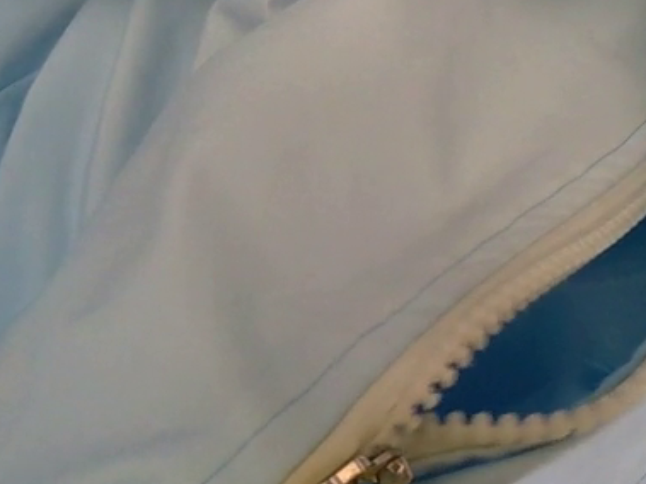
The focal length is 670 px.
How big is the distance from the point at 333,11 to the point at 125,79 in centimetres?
7.8

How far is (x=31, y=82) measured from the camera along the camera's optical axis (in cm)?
22.8

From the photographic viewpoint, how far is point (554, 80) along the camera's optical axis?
6.21 inches

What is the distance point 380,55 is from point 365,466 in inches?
4.00

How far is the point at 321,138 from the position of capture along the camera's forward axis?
0.151m

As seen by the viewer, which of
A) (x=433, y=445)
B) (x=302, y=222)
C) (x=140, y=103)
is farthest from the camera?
(x=140, y=103)

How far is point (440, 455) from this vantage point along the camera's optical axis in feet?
0.331

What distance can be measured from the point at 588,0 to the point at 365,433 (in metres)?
0.135

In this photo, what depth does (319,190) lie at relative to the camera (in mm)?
145

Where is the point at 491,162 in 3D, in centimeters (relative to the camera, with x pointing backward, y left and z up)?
(-14.4, -3.7, 1.7)

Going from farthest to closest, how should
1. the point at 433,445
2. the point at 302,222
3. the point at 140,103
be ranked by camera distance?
the point at 140,103 → the point at 302,222 → the point at 433,445

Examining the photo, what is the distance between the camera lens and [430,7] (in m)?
0.167

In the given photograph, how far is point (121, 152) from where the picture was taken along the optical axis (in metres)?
0.208

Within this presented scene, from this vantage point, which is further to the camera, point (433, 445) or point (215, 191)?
point (215, 191)

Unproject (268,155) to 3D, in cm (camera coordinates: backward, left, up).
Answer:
(-14.8, 1.1, 1.8)

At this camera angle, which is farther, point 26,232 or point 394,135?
point 26,232

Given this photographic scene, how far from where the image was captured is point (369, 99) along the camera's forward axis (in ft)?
0.508

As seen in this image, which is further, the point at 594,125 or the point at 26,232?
the point at 26,232

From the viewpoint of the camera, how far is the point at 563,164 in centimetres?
14.3

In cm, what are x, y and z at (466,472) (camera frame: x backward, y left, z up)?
(-10.4, -2.3, -3.7)

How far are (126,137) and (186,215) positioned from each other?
0.077 m

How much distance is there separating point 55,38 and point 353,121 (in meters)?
0.128
